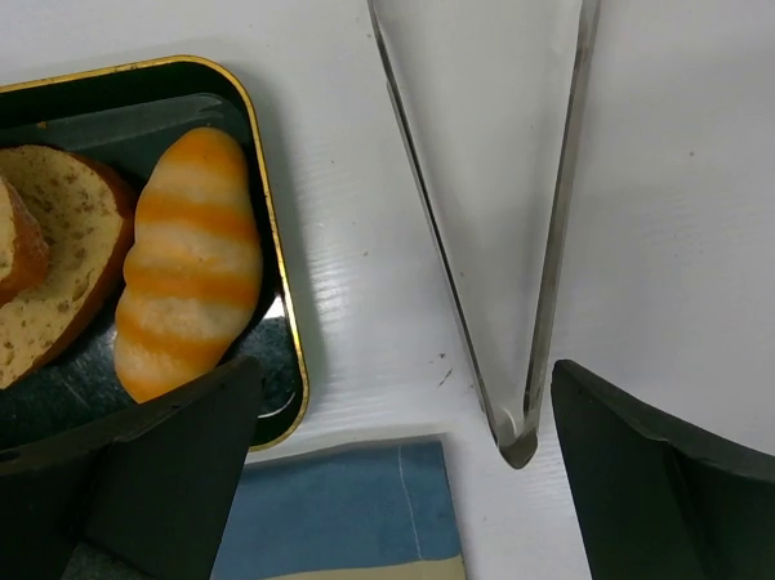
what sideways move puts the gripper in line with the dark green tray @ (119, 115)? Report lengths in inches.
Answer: 5.5 inches to the left.
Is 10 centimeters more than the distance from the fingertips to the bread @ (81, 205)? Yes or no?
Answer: No.
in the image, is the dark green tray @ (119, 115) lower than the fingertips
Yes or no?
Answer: No.
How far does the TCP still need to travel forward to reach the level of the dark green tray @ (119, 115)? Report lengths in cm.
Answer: ~14.1 centimeters.
